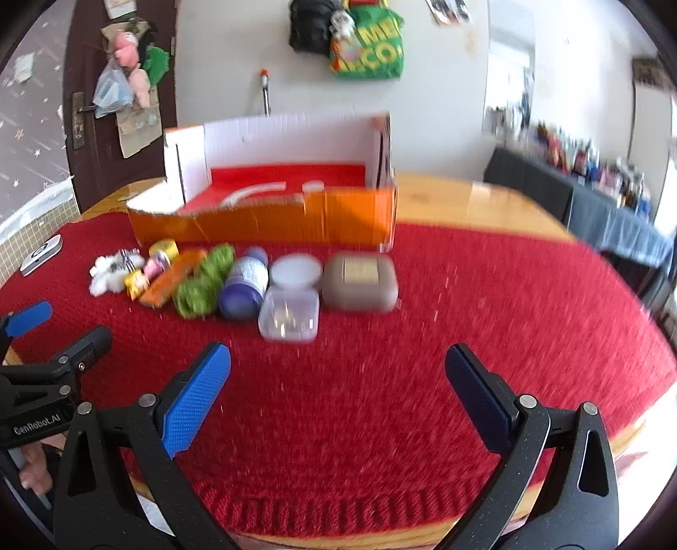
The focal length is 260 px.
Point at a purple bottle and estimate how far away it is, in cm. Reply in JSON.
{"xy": [240, 296], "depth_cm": 14.9}
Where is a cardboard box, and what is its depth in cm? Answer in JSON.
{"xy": [280, 178], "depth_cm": 39.4}
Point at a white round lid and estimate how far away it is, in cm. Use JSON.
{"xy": [295, 270], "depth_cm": 18.5}
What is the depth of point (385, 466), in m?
0.088
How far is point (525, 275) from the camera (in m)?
0.204
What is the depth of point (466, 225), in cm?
29.1
